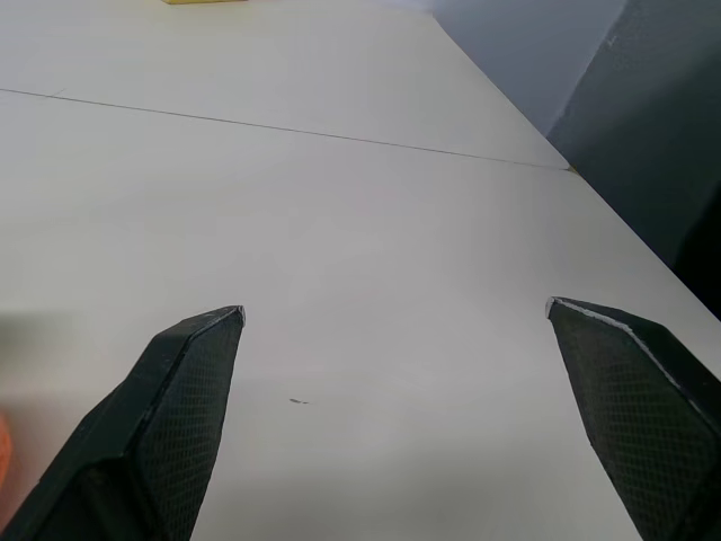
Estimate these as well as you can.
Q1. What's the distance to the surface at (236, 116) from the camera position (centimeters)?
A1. That's 29.8 cm.

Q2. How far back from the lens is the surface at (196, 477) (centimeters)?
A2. Roughly 7.5 cm from the viewpoint.

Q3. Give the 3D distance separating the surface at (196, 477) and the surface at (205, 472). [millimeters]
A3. They're about 4 mm apart.

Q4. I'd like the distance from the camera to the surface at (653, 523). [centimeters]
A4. Roughly 6.8 cm from the viewpoint.

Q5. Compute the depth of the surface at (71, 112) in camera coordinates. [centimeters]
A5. The surface at (71, 112) sits about 25.9 cm away.

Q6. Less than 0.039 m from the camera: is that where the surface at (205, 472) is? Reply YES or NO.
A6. NO

